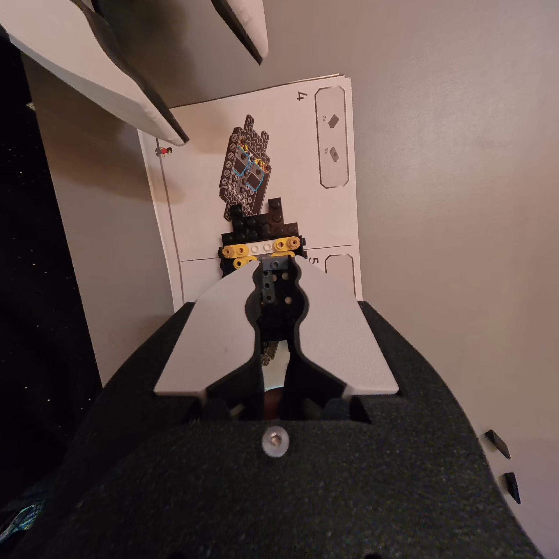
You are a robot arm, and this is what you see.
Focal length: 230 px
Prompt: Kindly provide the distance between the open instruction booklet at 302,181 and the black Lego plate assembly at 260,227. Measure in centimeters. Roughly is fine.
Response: approx. 4cm

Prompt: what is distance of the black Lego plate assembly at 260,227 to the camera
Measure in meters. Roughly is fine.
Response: approx. 0.15m

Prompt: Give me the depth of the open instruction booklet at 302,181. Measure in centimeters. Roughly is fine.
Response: approx. 14cm

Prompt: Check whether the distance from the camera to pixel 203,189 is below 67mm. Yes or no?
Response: no

